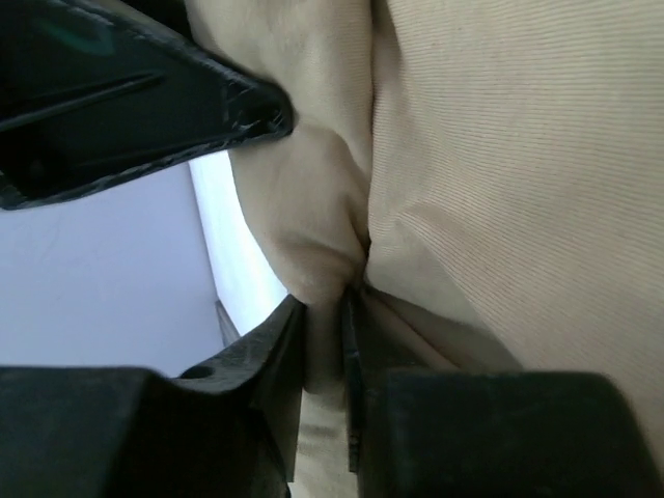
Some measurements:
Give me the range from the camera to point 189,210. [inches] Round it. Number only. 21
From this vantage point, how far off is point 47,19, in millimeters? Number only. 95
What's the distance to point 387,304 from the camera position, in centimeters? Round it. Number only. 12
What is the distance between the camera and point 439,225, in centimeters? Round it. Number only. 9
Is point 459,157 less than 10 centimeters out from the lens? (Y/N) Y.
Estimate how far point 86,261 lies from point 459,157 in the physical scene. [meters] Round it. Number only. 0.54
